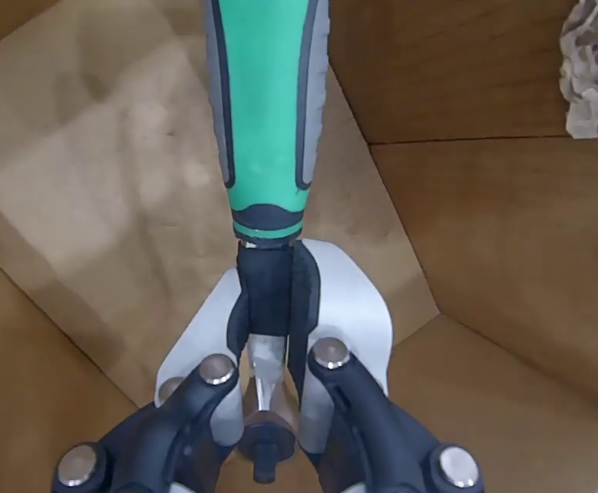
<question>Measure the straight-line distance from the brown box floor seen at (58,152) to the surface at (521,464).</question>
<answer>295 mm</answer>
<question>What's the distance from my viewpoint to the surface at (422,277)?</question>
<answer>291 mm</answer>
<question>What's the as-the-crow-flies distance from the surface at (356,321) to the surface at (210,188)?</question>
<answer>156 mm</answer>
<question>Compute the depth of the surface at (291,286) in camera coordinates.</question>
<answer>115 mm</answer>
<question>Depth of the brown box floor seen at (58,152) from the viewer?</question>
<answer>194 mm</answer>
<question>Does the surface at (586,163) lie beyond 200 mm of the camera? Yes or no?</question>
<answer>No</answer>
<question>Find the depth of the surface at (210,188).</question>
<answer>226 mm</answer>
<question>How far is the surface at (574,463) located from the surface at (291,286)?</question>
<answer>176 mm</answer>
